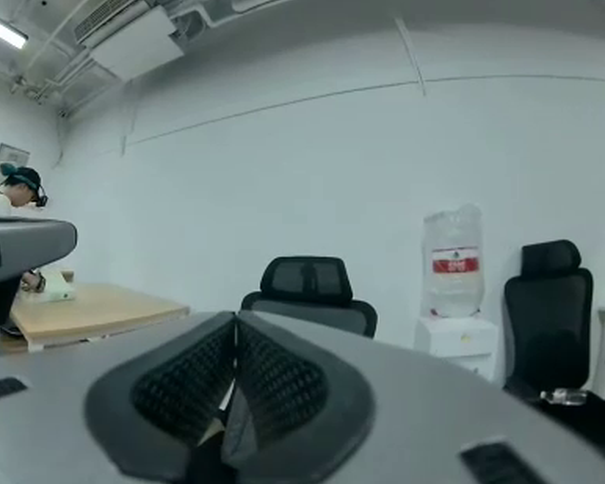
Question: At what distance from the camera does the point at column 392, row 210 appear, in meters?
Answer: 1.216 m.

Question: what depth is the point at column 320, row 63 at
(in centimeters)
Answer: 132.5 cm.

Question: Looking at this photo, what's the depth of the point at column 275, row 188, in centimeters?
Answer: 135.9 cm.

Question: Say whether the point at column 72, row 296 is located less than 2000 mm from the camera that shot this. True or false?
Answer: True.

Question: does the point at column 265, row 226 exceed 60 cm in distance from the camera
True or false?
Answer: True.

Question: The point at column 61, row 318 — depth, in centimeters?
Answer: 68.9 cm.

